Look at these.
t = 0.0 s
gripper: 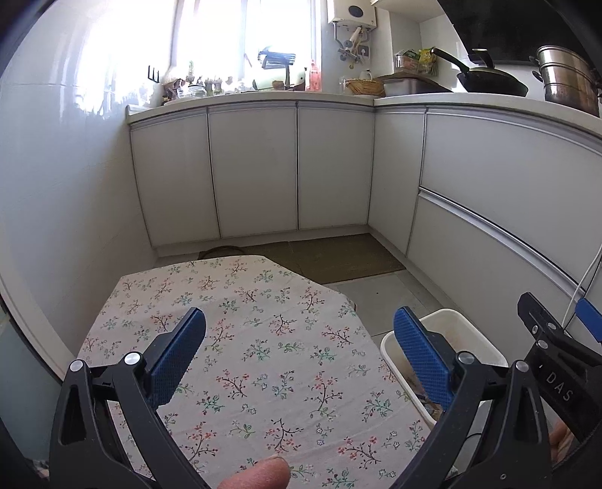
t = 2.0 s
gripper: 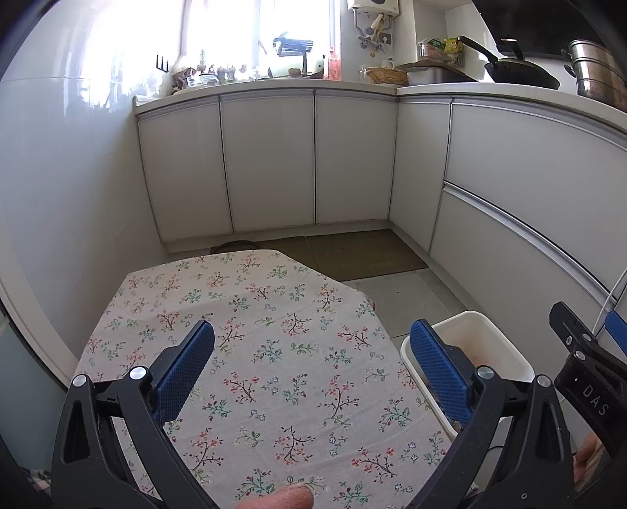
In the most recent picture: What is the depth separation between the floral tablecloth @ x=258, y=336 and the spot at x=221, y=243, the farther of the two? approximately 78 centimeters
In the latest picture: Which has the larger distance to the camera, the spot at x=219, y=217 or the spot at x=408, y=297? the spot at x=219, y=217
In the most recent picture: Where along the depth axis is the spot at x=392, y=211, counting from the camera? approximately 121 centimeters
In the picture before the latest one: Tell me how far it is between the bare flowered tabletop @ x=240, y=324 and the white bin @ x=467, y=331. approximately 47 centimeters
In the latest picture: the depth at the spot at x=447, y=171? approximately 74 centimeters
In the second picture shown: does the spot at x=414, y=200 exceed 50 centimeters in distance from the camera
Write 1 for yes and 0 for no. 1
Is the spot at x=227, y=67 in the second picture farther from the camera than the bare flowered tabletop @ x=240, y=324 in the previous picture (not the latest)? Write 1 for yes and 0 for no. 1
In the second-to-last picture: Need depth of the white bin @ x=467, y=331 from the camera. approximately 38 centimeters
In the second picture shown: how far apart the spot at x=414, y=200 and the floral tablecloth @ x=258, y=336 approximately 89 centimeters
